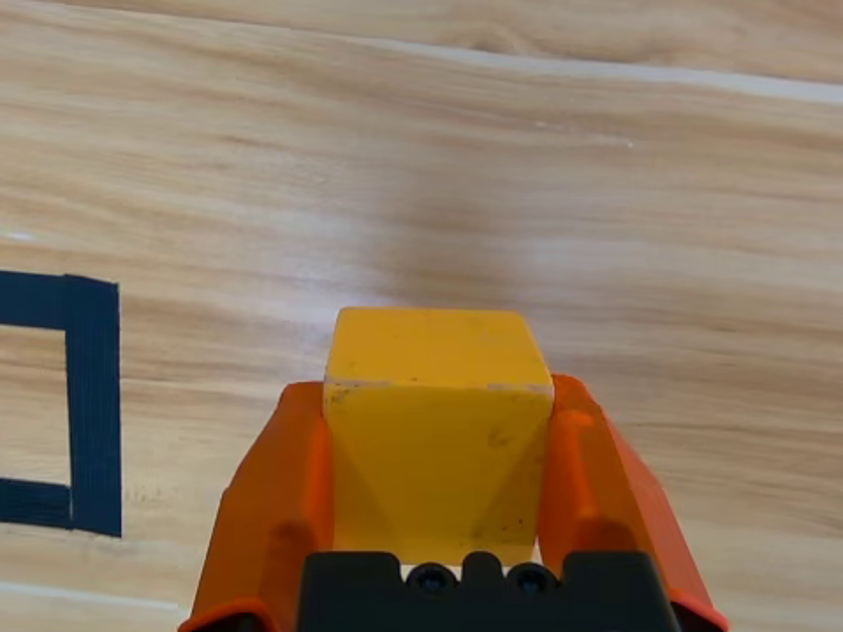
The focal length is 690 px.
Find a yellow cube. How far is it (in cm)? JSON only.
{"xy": [435, 393], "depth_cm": 12.4}
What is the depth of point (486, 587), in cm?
7.9
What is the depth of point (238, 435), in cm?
25.6
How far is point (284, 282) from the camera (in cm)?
23.8
